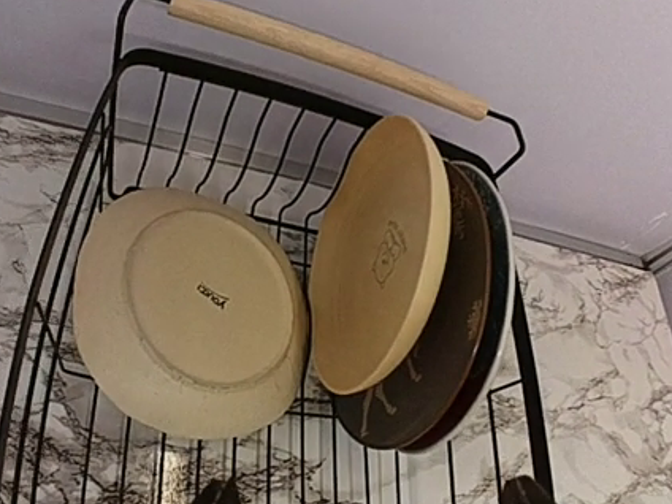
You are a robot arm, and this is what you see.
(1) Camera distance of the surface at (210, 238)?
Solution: Somewhere near 39.5 centimeters.
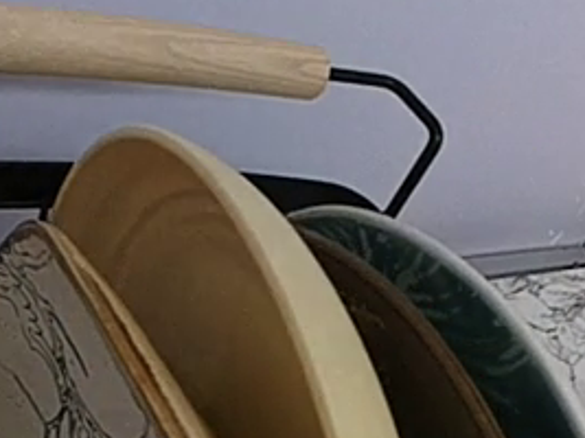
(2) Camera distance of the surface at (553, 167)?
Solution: Somewhere near 55.1 centimeters.
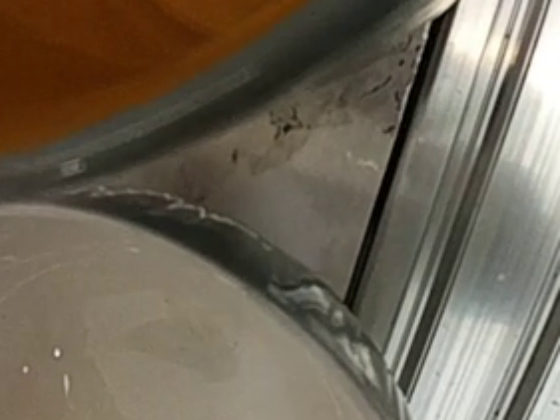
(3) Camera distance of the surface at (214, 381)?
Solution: Somewhere near 15.5 centimeters.
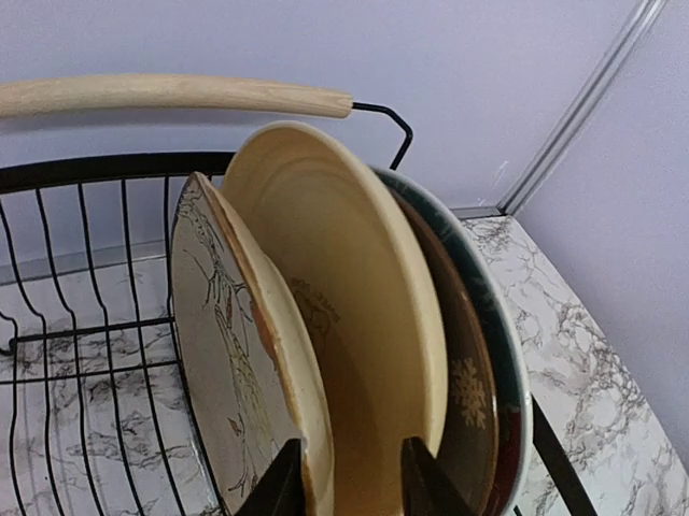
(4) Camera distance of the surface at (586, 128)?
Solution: Somewhere near 52.5 centimeters.
